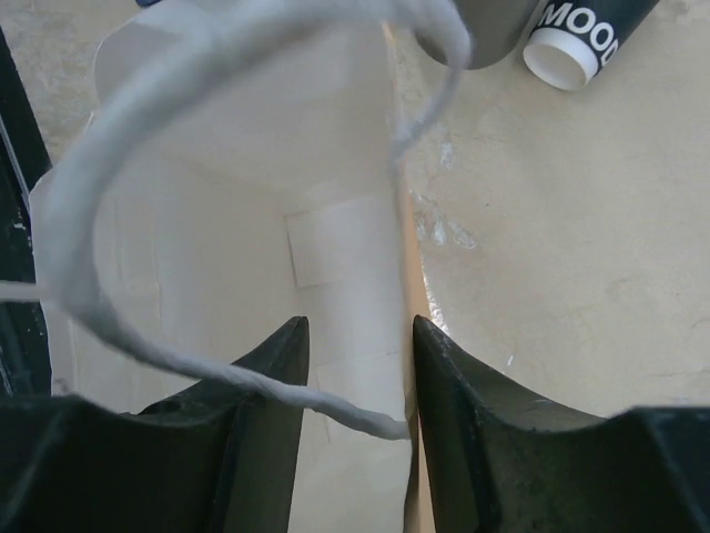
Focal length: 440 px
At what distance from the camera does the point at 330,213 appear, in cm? Approximately 37.5 cm.
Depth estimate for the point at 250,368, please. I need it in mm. Roughly 96 mm from the viewpoint.
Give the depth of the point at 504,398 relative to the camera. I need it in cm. It's 7.8 cm away.
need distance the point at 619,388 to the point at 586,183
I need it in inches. They're about 7.2 in apart.
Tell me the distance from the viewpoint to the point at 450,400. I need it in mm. Estimated at 83 mm.
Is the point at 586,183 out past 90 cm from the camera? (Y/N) N
